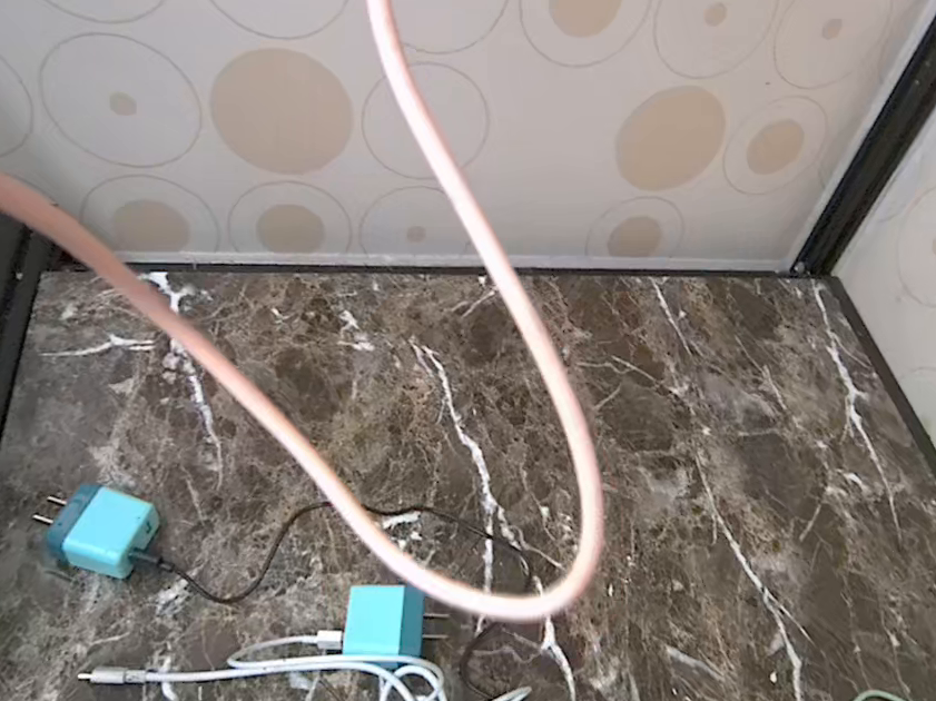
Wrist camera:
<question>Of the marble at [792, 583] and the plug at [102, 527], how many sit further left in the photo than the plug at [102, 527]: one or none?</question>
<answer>none</answer>
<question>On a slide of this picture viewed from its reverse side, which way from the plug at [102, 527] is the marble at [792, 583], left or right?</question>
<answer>left</answer>
